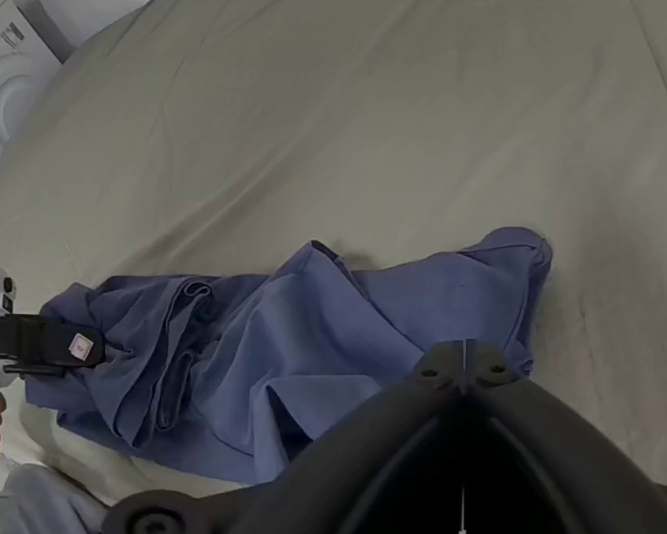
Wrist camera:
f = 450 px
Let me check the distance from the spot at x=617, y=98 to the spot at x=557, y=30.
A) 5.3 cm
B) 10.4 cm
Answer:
B
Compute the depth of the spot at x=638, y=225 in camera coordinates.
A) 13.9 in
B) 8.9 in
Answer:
B
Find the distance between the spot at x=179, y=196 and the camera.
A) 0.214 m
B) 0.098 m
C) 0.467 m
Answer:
C
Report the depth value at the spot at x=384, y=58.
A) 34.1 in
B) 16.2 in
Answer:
B
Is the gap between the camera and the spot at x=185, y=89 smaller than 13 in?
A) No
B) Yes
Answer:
A
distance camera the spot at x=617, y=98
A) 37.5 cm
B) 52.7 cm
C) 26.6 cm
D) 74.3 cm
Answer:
C
